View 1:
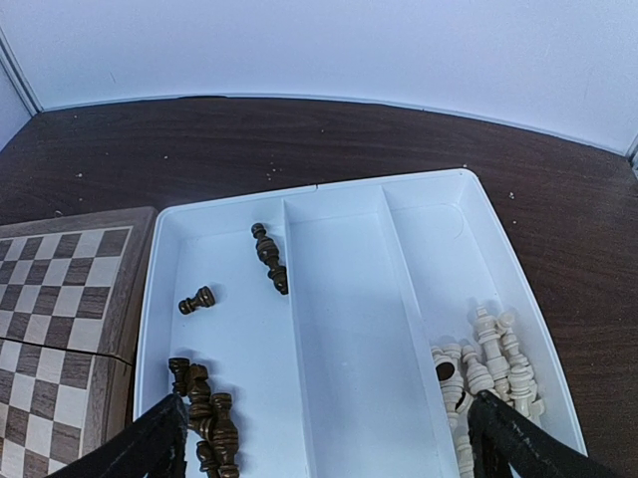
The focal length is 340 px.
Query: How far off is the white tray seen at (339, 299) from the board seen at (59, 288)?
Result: 9.8 inches
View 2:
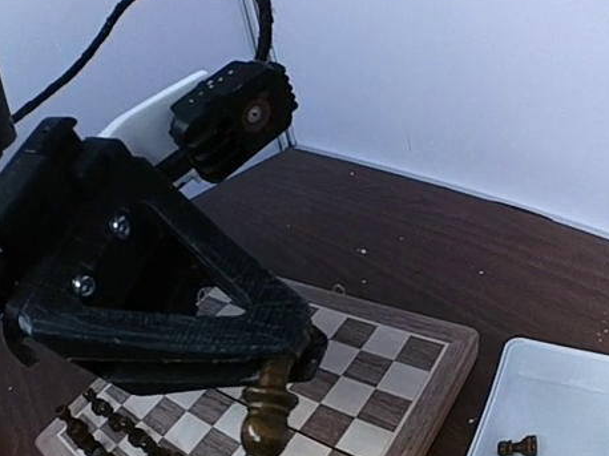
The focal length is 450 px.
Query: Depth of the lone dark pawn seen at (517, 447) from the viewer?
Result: 10.1 inches
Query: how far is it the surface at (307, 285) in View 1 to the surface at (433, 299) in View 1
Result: 3.8 inches
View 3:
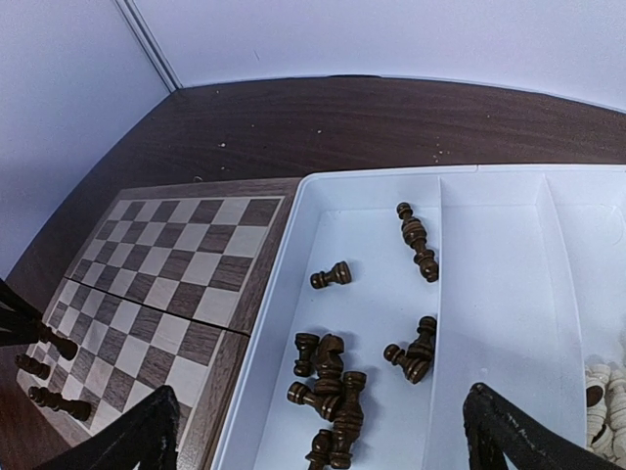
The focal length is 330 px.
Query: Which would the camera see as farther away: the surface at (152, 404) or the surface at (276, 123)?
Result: The surface at (276, 123)
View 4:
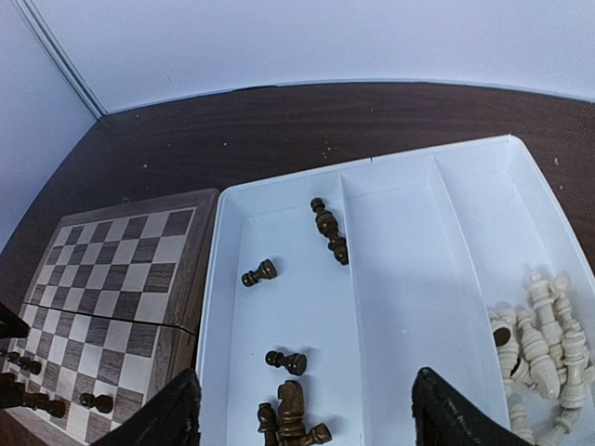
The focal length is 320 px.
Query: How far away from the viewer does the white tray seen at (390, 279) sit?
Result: 8.8 inches
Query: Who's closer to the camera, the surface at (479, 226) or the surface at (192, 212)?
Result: The surface at (479, 226)
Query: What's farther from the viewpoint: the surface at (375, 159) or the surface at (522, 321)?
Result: The surface at (375, 159)
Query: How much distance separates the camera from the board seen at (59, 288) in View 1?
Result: 9.3 inches
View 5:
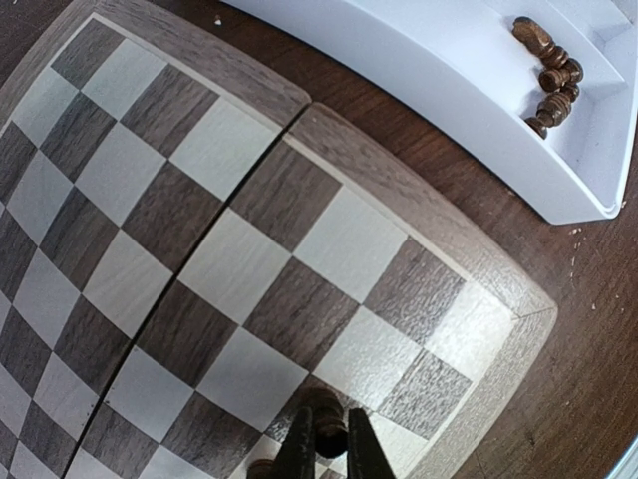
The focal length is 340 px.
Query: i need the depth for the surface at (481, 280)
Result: 4.9 inches
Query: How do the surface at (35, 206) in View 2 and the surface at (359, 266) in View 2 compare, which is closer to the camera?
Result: The surface at (35, 206) in View 2
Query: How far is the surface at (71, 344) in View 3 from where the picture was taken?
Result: 8.3 inches
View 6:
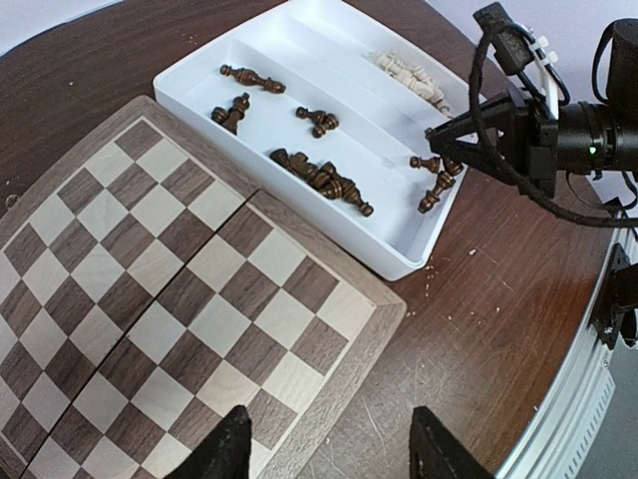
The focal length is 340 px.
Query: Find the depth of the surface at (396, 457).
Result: 9.0 inches
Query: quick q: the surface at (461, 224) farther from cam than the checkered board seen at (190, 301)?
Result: Yes
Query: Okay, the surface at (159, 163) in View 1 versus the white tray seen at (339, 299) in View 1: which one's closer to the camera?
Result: The white tray seen at (339, 299) in View 1
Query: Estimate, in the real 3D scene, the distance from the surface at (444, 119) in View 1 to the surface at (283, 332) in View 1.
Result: 12.4 inches
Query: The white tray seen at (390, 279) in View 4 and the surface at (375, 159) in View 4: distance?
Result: 3.8 inches
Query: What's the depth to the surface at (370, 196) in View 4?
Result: 10.8 inches
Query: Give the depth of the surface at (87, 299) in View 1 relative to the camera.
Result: 9.1 inches
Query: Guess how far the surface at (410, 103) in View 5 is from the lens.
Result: 5.6 inches
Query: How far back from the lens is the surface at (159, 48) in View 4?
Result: 19.2 inches
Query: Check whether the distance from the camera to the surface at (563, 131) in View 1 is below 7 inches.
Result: No
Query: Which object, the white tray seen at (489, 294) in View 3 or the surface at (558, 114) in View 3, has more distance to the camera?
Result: The surface at (558, 114) in View 3
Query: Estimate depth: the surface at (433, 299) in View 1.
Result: 9.6 inches
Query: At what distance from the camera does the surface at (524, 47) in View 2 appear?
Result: 17.6 inches
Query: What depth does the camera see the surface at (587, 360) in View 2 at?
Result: 10.7 inches
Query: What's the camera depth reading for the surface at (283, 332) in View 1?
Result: 9.2 inches
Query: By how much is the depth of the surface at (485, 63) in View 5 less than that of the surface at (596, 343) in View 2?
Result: 6.7 inches
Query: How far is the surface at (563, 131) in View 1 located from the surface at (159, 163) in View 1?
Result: 21.5 inches
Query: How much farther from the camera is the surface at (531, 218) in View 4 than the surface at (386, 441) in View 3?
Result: 2.2 inches
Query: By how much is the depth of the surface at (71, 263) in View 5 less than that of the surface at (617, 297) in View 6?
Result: 10.1 inches
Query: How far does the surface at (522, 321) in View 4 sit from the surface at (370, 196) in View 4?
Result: 6.4 inches
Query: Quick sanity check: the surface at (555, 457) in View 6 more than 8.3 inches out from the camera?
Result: Yes
